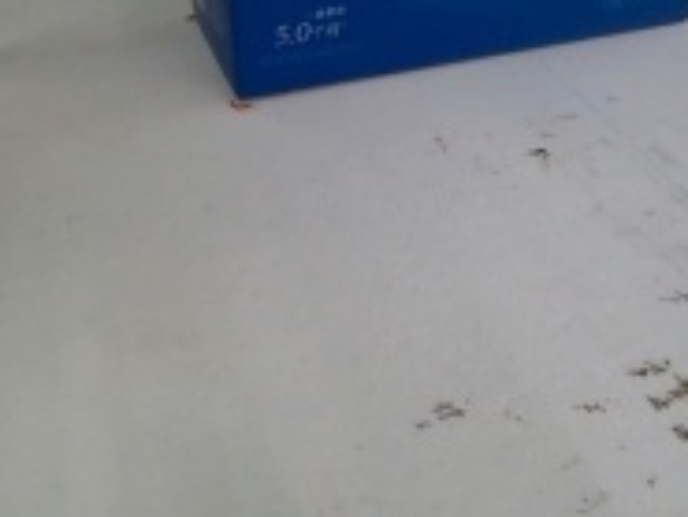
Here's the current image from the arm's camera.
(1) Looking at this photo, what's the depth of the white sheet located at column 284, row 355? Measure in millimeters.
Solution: approximately 272 mm
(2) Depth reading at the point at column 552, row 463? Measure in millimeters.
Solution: approximately 247 mm
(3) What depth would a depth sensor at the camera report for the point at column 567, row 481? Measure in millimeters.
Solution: approximately 243 mm
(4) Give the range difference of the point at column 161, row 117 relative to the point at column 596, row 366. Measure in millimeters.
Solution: approximately 99 mm
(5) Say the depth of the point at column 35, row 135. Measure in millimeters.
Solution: approximately 360 mm
